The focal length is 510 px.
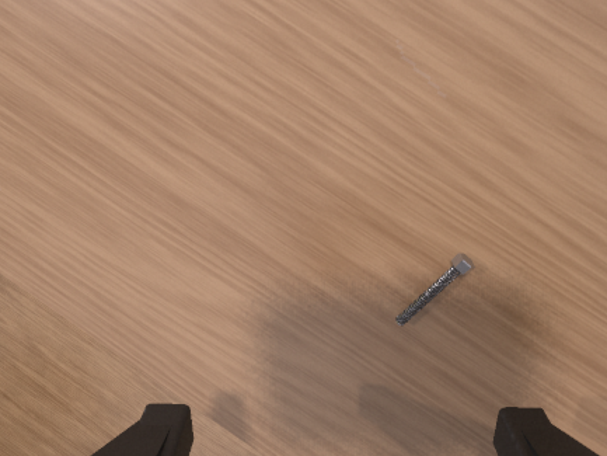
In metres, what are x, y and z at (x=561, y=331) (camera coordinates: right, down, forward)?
(0.064, 0.026, 0.124)

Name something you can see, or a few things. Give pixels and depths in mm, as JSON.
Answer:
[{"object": "bolt", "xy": [436, 286], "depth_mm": 127}]

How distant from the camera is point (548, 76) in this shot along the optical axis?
107mm

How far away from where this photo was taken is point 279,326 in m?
0.15

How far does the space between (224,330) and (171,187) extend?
4.7cm

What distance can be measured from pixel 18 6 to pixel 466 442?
0.572 feet

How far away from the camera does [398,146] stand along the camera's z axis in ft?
0.40

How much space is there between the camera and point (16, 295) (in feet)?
3.71

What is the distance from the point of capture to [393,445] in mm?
152

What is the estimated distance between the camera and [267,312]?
0.15 m

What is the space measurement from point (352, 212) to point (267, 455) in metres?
0.09

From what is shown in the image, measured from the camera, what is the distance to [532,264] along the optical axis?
12.1 centimetres

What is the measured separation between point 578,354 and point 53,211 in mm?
157

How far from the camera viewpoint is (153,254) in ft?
0.51

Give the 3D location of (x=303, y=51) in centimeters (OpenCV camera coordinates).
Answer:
(0.0, -4.2, 12.1)
